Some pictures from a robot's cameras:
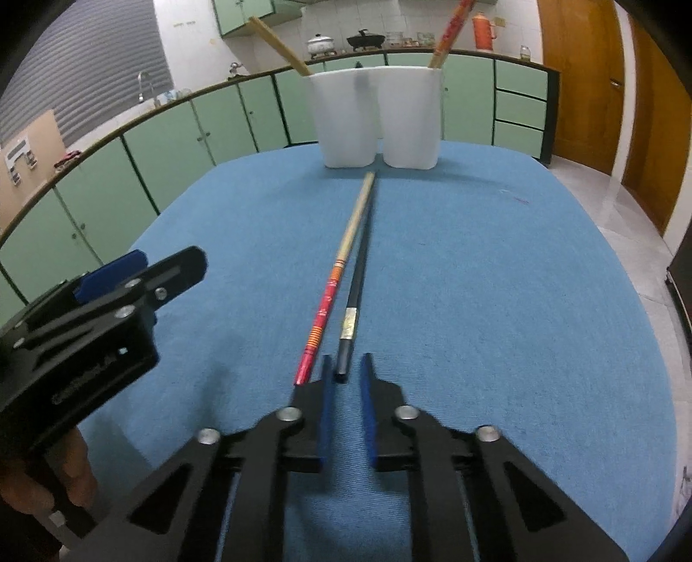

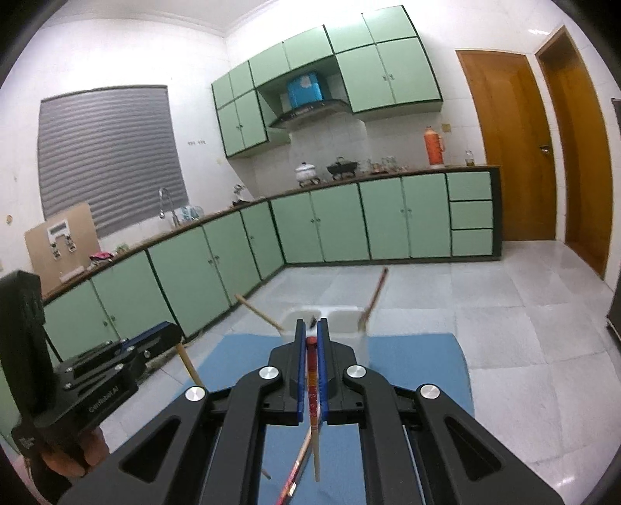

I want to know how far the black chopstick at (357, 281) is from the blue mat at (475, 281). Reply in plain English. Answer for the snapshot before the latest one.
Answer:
Straight line: 3.0 inches.
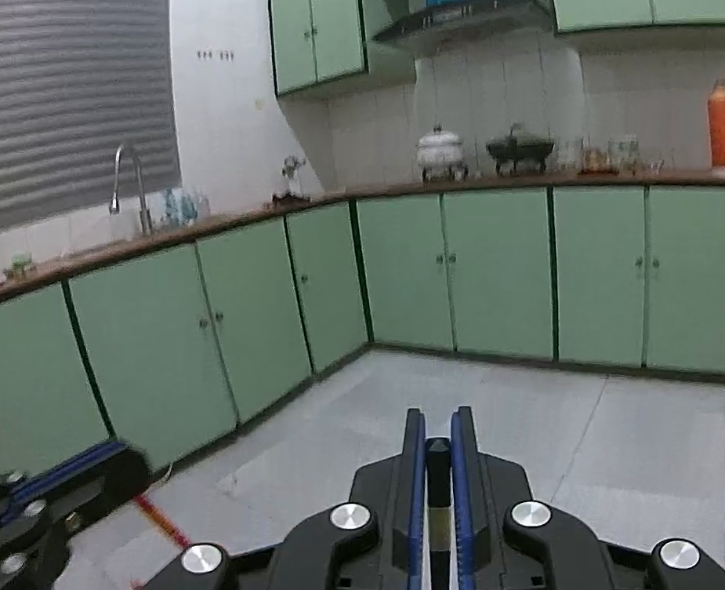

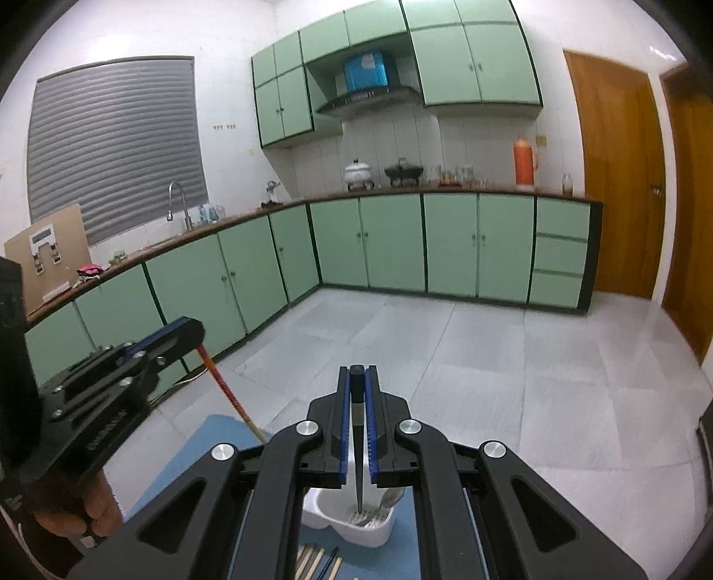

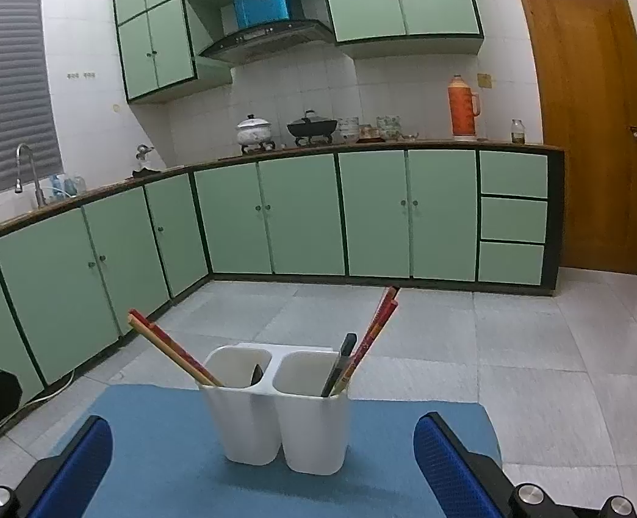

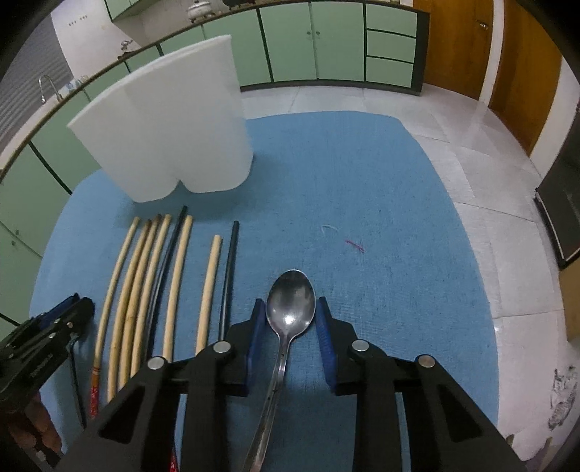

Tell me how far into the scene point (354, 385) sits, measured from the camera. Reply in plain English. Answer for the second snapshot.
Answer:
Depth: 2.9 inches.
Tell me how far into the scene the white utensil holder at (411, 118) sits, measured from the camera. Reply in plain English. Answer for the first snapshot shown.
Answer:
The white utensil holder at (411, 118) sits about 9.0 inches away.
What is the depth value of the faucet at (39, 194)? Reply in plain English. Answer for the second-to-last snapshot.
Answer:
Looks like 62.3 inches.
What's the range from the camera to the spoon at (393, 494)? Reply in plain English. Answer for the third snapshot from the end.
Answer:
Estimated at 8.1 inches.
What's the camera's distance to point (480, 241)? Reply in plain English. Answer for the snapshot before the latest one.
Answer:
Its depth is about 72.4 inches.
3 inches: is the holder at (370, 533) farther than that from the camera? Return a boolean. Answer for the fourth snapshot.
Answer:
true
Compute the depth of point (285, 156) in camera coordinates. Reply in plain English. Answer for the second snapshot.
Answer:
Roughly 104.4 inches.
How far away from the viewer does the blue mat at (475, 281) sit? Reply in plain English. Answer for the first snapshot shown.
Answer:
Depth: 6.0 inches.
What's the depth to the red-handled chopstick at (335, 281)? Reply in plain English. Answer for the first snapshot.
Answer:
Estimated at 6.5 inches.
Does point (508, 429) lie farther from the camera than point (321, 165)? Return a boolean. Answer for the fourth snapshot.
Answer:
false
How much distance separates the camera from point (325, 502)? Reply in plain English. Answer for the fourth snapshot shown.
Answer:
It's roughly 8.7 inches from the lens.
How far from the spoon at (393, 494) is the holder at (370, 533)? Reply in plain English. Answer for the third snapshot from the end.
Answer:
It comes to 1.8 inches.
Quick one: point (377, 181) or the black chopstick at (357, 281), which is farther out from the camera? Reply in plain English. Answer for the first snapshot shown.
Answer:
Point (377, 181) lies farther out.
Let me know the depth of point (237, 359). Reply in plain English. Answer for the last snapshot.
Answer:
Depth: 2.8 inches.
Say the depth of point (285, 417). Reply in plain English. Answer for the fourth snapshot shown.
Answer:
I'd estimate 43.7 inches.
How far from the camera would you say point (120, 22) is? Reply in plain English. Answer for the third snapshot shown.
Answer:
Its depth is about 67.8 inches.
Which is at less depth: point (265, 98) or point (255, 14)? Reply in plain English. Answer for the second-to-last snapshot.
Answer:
Should be point (255, 14).
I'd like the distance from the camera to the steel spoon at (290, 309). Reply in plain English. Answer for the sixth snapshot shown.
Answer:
It's about 4.9 inches away.
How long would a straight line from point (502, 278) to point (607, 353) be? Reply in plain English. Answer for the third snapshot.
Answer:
Estimated: 20.8 inches.
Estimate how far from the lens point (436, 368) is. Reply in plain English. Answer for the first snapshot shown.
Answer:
4.8 inches or so.
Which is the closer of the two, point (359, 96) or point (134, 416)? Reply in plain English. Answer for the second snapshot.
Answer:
That would be point (134, 416).
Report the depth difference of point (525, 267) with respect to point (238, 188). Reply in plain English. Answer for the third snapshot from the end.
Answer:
-22.2 inches.
